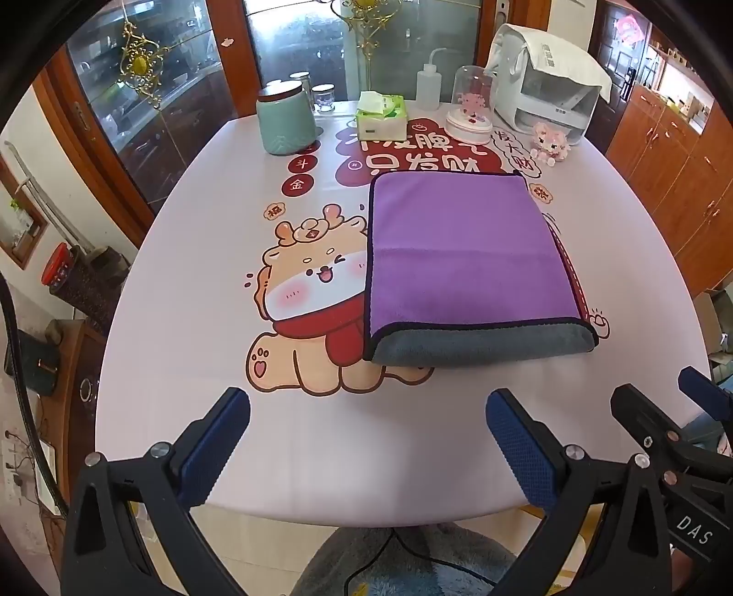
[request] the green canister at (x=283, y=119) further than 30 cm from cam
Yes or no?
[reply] Yes.
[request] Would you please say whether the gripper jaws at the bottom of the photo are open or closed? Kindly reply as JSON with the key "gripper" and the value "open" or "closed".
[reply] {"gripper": "open"}
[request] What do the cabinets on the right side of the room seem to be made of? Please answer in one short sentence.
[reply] The cabinets seem to be made of wood.
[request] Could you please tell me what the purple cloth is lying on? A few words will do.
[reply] On the covered table
